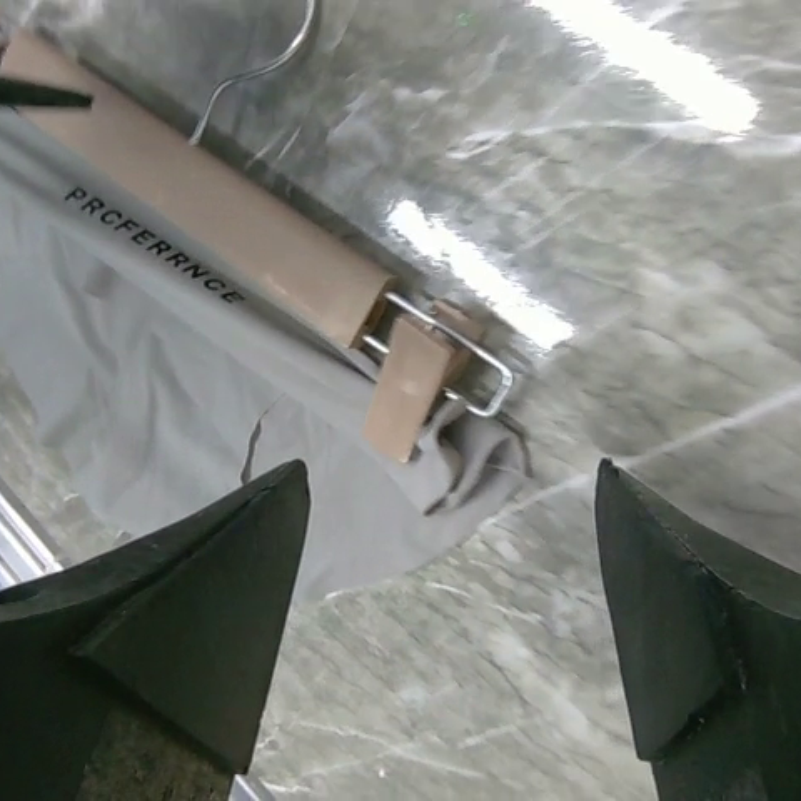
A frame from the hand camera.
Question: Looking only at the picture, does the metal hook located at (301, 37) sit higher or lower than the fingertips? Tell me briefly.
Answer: In the picture, the metal hook located at (301, 37) appears higher than the fingertips.

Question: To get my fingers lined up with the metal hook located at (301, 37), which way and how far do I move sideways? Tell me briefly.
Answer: Looks like 5.4 centimetres left.

